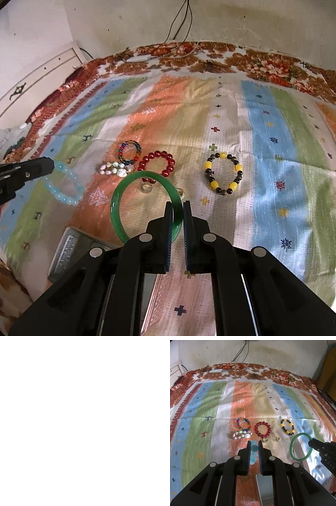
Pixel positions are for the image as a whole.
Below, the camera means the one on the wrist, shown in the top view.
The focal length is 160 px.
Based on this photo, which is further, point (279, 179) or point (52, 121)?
point (52, 121)

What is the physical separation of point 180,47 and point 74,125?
2.415 feet

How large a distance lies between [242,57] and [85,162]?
2.741 feet

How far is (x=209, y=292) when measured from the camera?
15.7cm

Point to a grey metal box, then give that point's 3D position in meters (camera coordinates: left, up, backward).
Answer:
(70, 250), at (0.140, -0.114, -0.173)

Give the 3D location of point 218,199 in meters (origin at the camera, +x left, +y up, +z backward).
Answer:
(-0.081, -0.051, -0.248)

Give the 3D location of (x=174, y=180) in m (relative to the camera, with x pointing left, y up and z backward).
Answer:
(-0.011, -0.023, -0.281)

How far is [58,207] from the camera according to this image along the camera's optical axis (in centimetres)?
27.1

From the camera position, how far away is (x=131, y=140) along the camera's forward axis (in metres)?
0.371

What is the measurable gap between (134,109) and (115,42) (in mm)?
847

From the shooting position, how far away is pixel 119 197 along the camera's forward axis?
14.0 cm

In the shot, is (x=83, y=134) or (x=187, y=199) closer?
(x=187, y=199)

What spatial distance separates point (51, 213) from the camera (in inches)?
10.41

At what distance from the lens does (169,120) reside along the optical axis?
0.394 m

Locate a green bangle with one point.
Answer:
(121, 204)

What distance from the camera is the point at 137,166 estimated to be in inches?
12.41

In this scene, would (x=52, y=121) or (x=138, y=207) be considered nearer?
(x=138, y=207)

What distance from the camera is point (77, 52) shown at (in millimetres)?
864

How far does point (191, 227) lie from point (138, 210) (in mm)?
184
